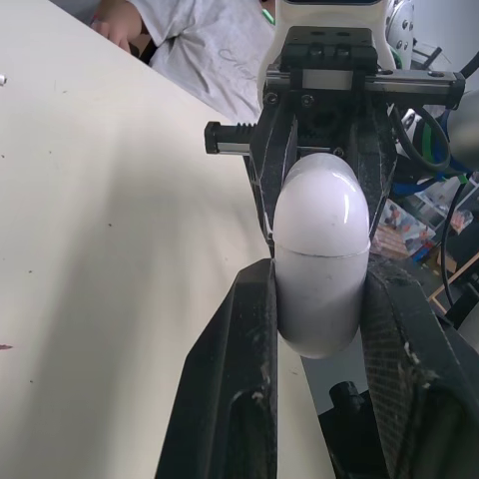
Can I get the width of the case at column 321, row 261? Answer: Around 2.0 cm
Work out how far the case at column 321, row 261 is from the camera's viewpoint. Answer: Around 8.1 cm
